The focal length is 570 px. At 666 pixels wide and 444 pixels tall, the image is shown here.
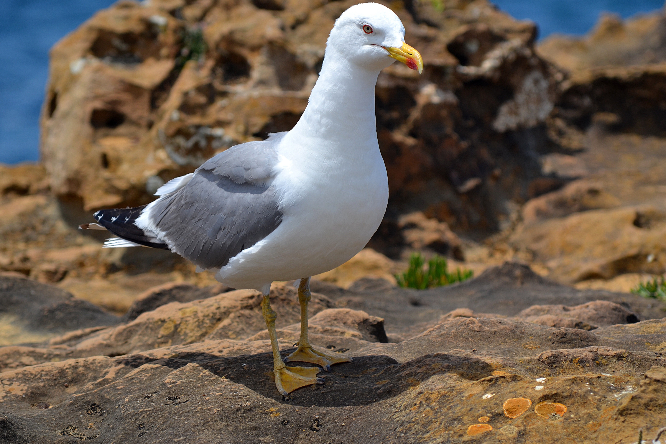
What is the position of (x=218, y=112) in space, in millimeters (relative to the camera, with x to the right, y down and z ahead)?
(-1857, -1773, 9274)

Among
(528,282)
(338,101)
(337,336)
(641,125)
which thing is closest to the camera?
(338,101)

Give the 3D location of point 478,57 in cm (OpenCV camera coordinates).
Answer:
(288, -326, 1131)

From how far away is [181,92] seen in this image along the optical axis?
9292 mm

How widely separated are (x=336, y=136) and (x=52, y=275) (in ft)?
24.5

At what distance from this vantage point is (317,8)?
10583mm

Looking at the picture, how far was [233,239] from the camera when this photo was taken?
3635 mm

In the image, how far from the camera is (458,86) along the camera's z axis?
1109 centimetres

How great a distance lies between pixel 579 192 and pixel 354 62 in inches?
383

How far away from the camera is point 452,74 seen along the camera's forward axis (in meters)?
10.8

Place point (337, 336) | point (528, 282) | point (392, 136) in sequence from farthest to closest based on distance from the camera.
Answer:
point (392, 136)
point (528, 282)
point (337, 336)

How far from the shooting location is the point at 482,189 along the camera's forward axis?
38.5ft

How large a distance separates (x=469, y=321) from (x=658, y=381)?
164 centimetres

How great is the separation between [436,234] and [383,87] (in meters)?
2.79

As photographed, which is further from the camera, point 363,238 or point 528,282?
point 528,282

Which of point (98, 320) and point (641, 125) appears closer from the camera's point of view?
point (98, 320)

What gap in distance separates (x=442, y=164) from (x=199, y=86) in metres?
4.71

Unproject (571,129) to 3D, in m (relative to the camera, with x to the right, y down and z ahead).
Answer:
(6.35, -2.48, 15.16)

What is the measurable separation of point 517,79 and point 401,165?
357 cm

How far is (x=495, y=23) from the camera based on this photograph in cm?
1224

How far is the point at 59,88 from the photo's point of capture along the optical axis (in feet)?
35.3

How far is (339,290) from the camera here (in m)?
6.46
